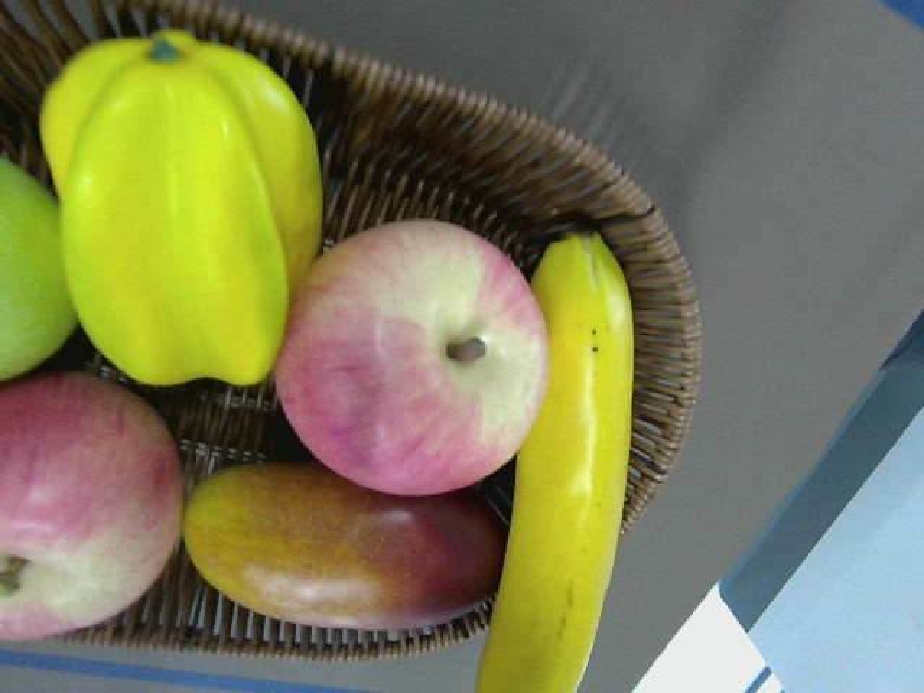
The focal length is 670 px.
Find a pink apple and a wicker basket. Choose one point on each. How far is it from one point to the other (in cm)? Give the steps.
Pink apple: at (412, 367), depth ≈ 17.1 cm
Wicker basket: at (415, 145), depth ≈ 20.6 cm
Gap in the image plane ≈ 6.7 cm
Depth gap = 20.6 - 17.1 = 3.5 cm
Straight-line distance = sqrt(gap in the image plane^2 + depth gap^2) = sqrt(6.7^2 + 3.5^2) = 7.6 cm
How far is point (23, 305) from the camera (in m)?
0.17
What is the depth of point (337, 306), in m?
0.17
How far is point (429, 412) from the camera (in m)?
0.17
